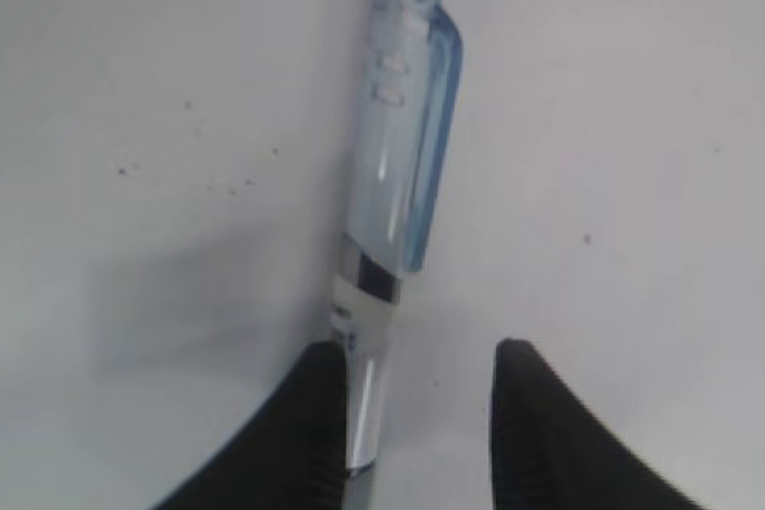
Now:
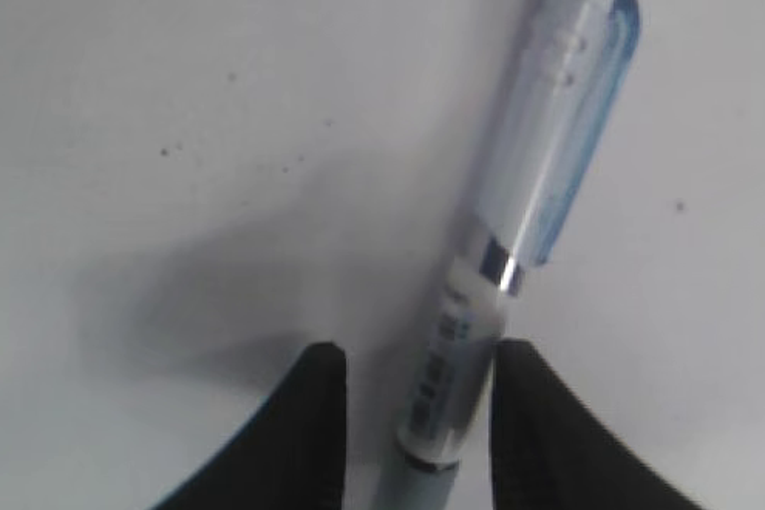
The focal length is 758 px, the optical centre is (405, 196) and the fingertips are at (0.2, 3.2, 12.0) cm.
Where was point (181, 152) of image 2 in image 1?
[137, 172]
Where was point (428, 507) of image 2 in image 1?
out of view
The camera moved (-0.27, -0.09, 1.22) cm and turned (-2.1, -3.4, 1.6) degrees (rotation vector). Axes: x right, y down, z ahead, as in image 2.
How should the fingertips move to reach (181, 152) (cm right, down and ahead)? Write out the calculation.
Same point in image 1: (137, 172)
Lens distortion: small
Without the rotation = (137, 172) rotated by (2.1, 3.4, -1.6) degrees = (185, 152)
Disparity in x = 185 − 181 = 4 px, too small to triangulate
Depth ≈ 11.4 cm
Right of the camera = (x − centre x) × depth / focal length = (181 − 405) × 11.4 / 758 = -3.4 cm
Down from the camera = (y − centre y) × depth / focal length = (152 − 196) × 11.4 / 758 = -0.7 cm
Offset = (right, down, depth) − fingertips = (-3.4, -0.7, 11.4) − (0.2, 3.2, 12.0) = (-3.6, -3.9, -0.6) cm
Between the fingers? no
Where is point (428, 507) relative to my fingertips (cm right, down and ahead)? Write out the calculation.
Same point in image 1: out of view, so can't triangulate
Depth ≈ 12.7 cm
Right of the camera = (x − centre x) × depth / focal length = (428 − 405) × 12.7 / 758 = 0.4 cm
Down from the camera = (y − centre y) × depth / focal length = (507 − 196) × 12.7 / 758 = 5.2 cm
Offset = (right, down, depth) − fingertips = (0.4, 5.2, 12.7) − (0.2, 3.2, 12.0) = (0.2, 2.0, 0.7) cm
Between the fingers? no
